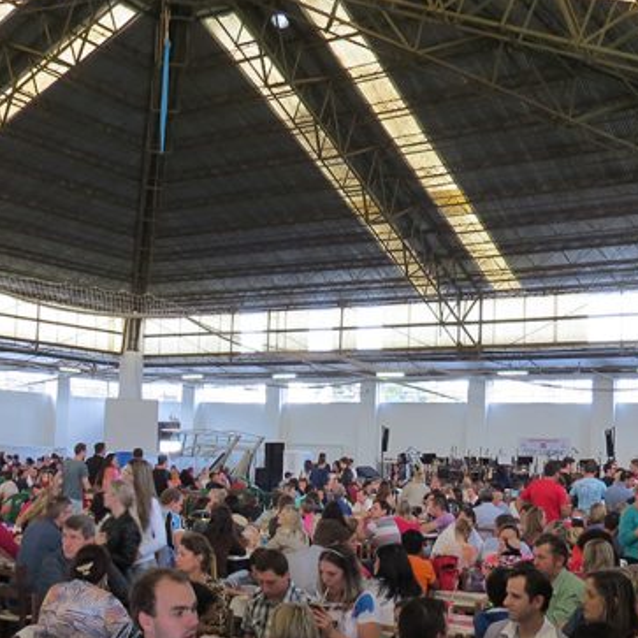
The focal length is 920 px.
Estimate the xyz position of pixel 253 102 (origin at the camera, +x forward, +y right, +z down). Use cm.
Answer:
(1668, -118, -383)

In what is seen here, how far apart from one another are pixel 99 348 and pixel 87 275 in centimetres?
475

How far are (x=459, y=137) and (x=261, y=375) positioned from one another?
14802 millimetres

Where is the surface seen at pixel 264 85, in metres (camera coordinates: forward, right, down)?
(15.88, -0.94, -3.94)

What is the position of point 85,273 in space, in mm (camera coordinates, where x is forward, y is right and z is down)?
(22385, -5753, -1121)

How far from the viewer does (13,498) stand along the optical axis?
11.9m

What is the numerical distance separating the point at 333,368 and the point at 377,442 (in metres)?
2.91

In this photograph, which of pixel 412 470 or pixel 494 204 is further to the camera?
pixel 412 470

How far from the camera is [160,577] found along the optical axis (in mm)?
3137

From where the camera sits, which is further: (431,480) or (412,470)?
(412,470)

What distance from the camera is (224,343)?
26257mm

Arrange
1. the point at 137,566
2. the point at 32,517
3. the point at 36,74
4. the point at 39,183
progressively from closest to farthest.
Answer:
the point at 137,566 < the point at 32,517 < the point at 36,74 < the point at 39,183

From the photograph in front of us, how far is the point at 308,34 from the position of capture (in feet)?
49.2

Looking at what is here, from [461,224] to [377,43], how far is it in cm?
557

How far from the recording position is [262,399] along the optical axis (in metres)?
30.6

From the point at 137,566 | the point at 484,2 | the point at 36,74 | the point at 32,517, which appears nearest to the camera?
the point at 137,566

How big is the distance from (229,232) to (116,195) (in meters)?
2.65

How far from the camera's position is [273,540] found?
7.02 metres

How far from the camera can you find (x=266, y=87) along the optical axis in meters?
15.9

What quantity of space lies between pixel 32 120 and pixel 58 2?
320 cm

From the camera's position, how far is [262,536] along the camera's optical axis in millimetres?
8924

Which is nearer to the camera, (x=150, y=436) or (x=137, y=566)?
(x=137, y=566)

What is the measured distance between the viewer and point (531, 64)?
13782 mm
